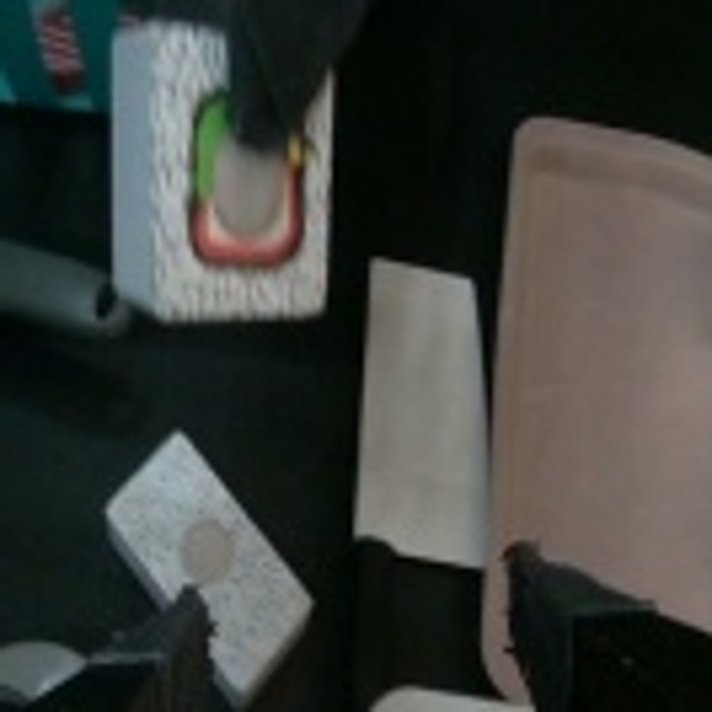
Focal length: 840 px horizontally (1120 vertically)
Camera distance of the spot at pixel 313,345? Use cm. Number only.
35.6
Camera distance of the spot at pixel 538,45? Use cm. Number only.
45.5
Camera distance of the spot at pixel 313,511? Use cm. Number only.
32.6
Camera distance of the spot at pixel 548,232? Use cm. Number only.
40.7
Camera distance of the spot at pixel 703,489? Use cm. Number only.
36.8
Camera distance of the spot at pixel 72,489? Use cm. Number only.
31.2
